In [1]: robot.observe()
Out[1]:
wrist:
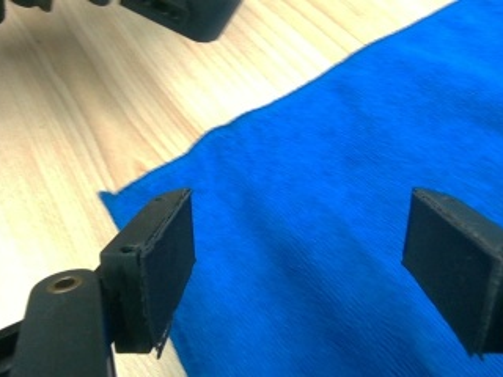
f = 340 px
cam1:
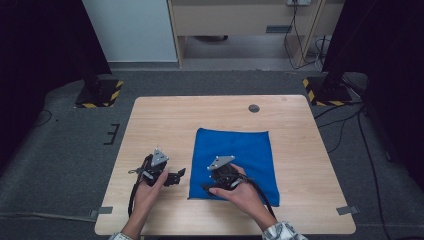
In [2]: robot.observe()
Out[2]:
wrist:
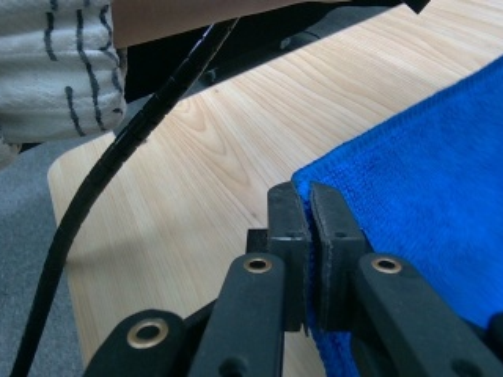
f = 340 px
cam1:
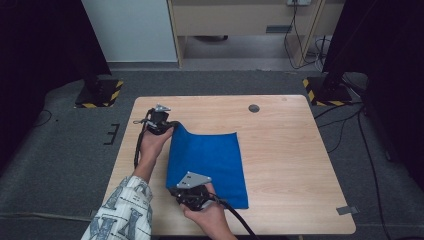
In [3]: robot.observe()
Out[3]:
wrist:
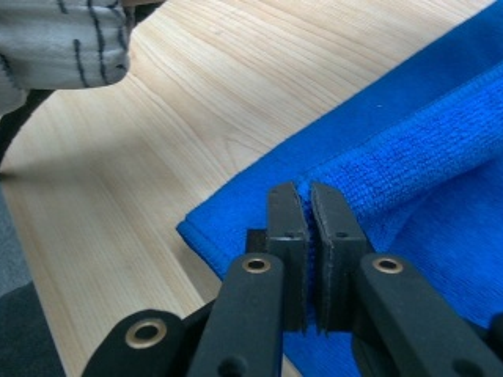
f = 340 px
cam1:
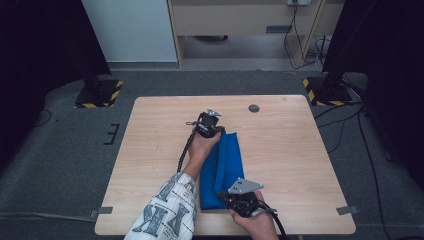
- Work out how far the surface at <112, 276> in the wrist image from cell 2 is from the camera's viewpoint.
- About 209 millimeters from the camera.
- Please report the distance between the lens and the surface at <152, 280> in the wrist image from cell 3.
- Close to 168 millimeters.
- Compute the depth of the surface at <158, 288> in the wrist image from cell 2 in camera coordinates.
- Somewhere near 198 millimeters.
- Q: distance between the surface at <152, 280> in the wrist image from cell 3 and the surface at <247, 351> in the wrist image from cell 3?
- 129 millimeters
